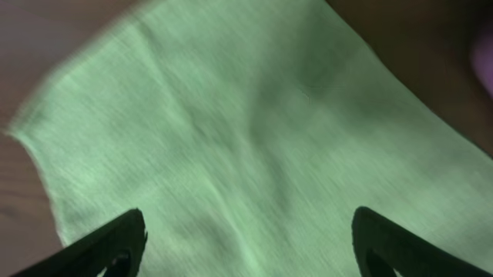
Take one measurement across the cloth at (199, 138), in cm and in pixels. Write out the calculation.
Physical size ≈ 36.4 cm
Endpoints: (18, 138), (464, 138)
Size in pixels = 464 − 18 = 446 px
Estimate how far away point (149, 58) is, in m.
0.201
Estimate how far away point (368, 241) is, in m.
0.083
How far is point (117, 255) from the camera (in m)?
0.076
